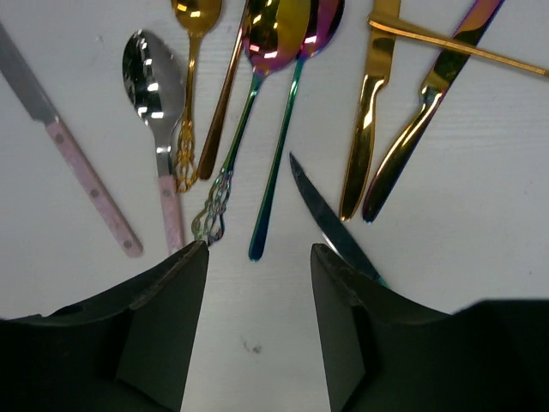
What's the depth to the blue-green spoon near x=276, y=163?
Answer: It's about 252 mm away.
From the camera, how far is the surface at x=217, y=155?
Answer: 252 mm from the camera.
How far is the surface at x=452, y=87 from me, looking through this camera?
Answer: 241 mm, roughly.
dist the blue-green spoon near x=276, y=163 to the surface at x=242, y=183?
Answer: Looks like 30 mm.
Give me the range from the camera to the surface at x=63, y=184.
Answer: 257 mm from the camera.
